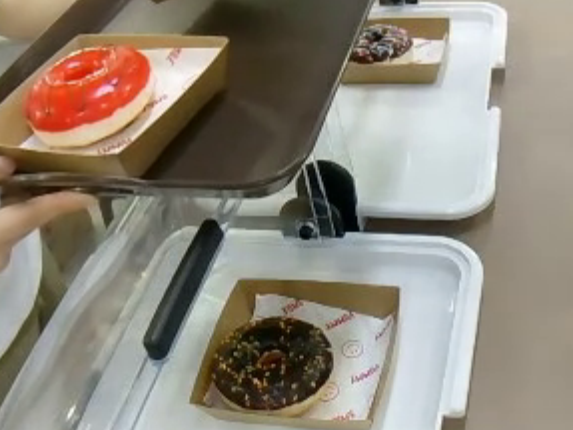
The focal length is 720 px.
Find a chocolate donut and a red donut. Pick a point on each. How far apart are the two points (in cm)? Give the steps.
Chocolate donut: at (274, 365), depth ≈ 54.7 cm
Red donut: at (96, 91), depth ≈ 39.5 cm
Offset across the image ≈ 19.5 cm
Depth offset = 54.7 - 39.5 = 15.2 cm
Straight-line distance = √(offset across the image² + depth offset²) = √(19.5² + 15.2²) = 24.7 cm
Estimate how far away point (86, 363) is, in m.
0.396
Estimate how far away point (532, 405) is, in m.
0.531
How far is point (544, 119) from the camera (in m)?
0.783
